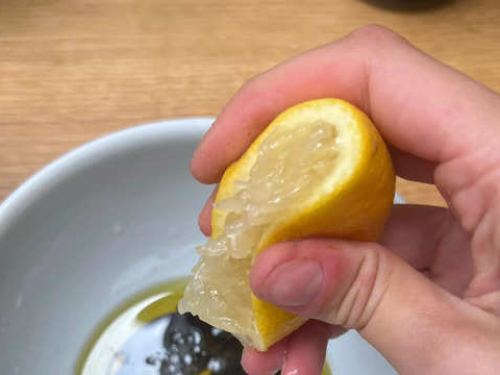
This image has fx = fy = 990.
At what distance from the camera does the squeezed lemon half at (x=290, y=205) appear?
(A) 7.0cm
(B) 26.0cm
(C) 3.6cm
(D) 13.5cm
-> (B) 26.0cm
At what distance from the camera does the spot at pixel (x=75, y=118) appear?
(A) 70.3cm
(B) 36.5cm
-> (B) 36.5cm
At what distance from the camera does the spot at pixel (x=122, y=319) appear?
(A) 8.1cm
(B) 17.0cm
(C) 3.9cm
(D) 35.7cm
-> (D) 35.7cm
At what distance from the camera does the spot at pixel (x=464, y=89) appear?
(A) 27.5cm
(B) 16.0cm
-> (A) 27.5cm
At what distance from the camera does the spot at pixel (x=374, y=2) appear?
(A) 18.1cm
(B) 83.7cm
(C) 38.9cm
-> (C) 38.9cm
